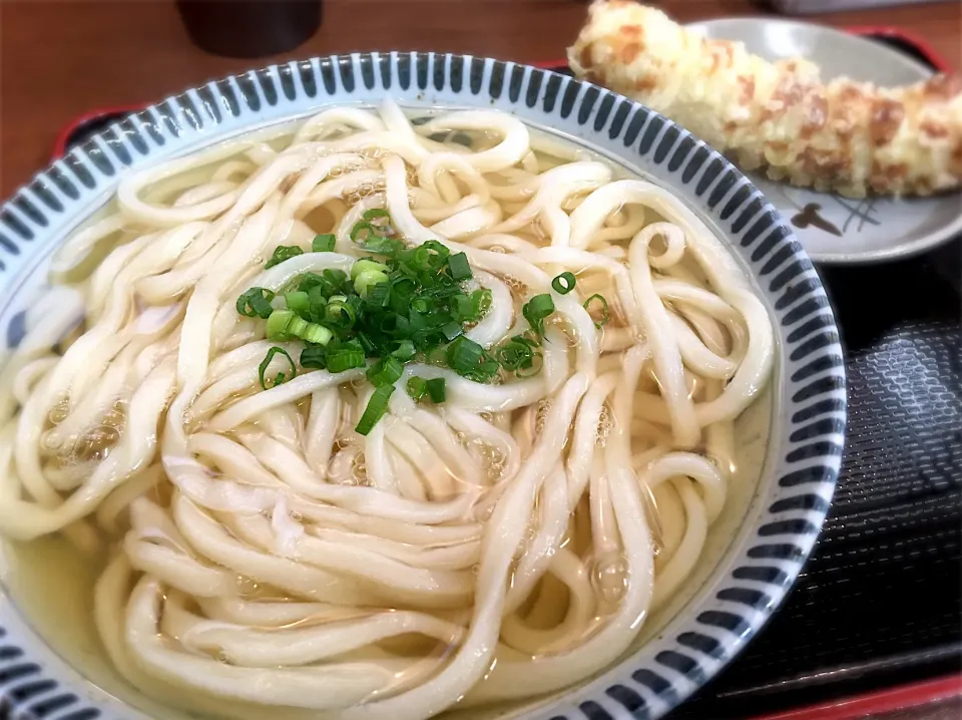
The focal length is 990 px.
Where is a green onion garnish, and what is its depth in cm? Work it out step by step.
Pixel: (393, 314)
Opposite edges: (239, 299), (540, 332)
Span in the image = sqrt((540 - 239)^2 + (332 - 299)^2) = 303 px
Real span ≈ 7.5 cm
Depth = focal length * real span / span in the image = 990 * 7.5 / 303 = 24.5 cm
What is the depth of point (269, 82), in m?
0.29
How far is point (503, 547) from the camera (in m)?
0.23
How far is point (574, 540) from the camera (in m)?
0.23
